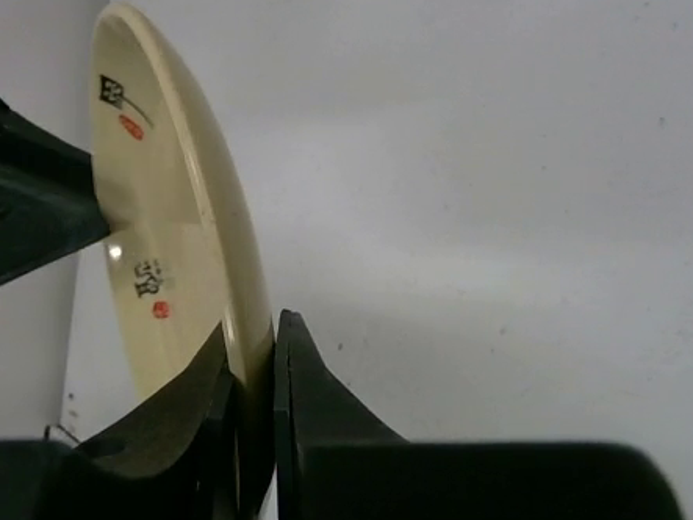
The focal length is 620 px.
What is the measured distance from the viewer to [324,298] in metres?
0.446

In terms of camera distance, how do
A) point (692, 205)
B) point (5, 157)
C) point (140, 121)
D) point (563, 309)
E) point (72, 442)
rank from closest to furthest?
1. point (140, 121)
2. point (5, 157)
3. point (692, 205)
4. point (563, 309)
5. point (72, 442)

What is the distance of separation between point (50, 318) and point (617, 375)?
2.498 feet

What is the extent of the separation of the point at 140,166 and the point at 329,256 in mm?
253

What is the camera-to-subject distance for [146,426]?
81mm

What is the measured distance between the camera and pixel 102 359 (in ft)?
2.339

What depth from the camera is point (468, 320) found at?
36.0 centimetres

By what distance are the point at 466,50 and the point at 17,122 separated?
25.7 cm

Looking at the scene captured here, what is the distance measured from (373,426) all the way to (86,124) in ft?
2.938

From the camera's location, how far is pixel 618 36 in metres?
0.312

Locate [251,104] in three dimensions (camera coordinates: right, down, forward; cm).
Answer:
(-8.4, -13.6, 53.3)

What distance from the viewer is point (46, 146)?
0.230 meters

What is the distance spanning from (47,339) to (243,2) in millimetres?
551

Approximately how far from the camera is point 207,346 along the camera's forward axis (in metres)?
0.118

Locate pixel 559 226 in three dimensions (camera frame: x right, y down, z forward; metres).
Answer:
(0.108, -0.017, 0.327)

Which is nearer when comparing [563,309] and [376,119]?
[563,309]

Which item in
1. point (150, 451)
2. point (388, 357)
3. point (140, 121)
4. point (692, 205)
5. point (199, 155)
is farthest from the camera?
point (388, 357)

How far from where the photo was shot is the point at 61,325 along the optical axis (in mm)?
846

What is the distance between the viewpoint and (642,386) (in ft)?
0.961

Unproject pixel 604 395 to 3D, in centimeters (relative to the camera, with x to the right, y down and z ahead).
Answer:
(12.1, 6.4, 30.4)

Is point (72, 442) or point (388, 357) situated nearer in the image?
point (388, 357)

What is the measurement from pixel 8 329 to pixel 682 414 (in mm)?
793

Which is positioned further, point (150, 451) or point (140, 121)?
point (140, 121)
